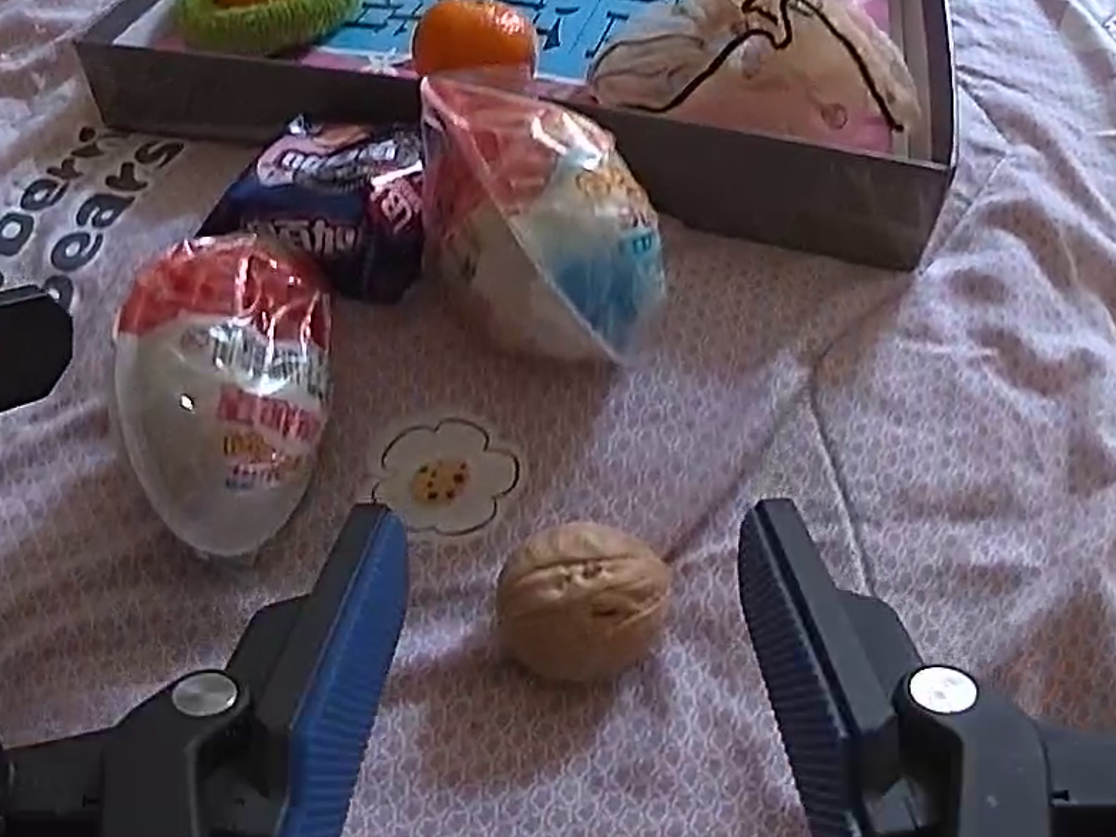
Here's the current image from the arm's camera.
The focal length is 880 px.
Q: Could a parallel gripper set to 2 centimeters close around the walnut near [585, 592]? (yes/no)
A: No.
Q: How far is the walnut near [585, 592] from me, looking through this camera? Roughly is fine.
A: Roughly 16 centimeters.
